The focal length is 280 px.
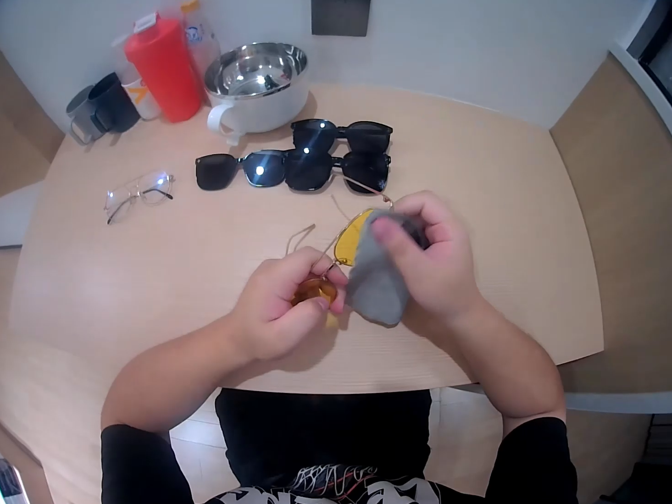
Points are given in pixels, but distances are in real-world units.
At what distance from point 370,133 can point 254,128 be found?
17.5 centimetres

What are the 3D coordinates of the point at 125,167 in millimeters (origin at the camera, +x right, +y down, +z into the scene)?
(-372, -157, 384)

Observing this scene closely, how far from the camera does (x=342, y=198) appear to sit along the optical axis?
377 mm

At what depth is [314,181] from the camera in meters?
0.37

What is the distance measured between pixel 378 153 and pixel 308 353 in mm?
285

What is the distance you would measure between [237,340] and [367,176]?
269 mm

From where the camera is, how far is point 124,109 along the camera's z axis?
366 mm

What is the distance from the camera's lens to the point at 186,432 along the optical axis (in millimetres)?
915

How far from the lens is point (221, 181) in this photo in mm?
372

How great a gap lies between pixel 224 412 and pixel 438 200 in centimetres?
55.2

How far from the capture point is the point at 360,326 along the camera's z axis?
1.061 feet

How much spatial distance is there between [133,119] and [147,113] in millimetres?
36

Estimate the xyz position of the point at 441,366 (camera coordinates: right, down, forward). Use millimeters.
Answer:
(129, 137, 305)

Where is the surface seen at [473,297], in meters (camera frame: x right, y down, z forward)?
(0.128, 0.041, 0.237)

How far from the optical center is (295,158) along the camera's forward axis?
38.6 cm

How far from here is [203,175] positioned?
0.37 meters

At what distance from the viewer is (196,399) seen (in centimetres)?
23.8
